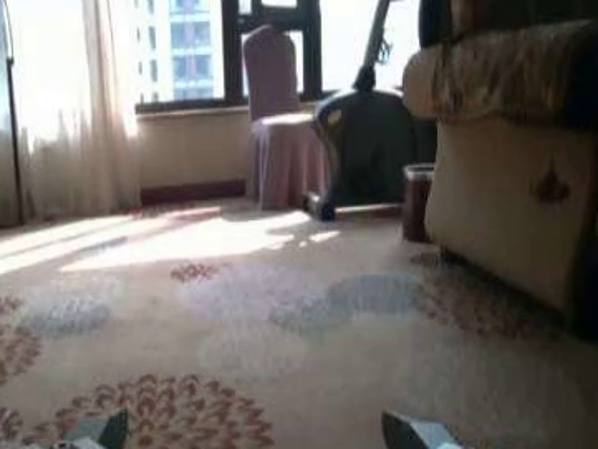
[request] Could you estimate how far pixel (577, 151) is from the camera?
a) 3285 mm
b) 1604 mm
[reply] b
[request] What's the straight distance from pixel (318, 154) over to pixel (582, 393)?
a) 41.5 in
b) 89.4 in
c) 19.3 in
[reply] b
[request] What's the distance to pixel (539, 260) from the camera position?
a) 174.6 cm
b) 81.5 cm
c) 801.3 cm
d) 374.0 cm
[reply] a
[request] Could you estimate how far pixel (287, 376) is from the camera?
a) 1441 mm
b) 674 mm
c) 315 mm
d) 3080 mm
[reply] a
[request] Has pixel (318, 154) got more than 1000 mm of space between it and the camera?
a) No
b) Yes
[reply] b
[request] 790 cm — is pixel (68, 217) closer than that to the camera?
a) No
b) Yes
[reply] b
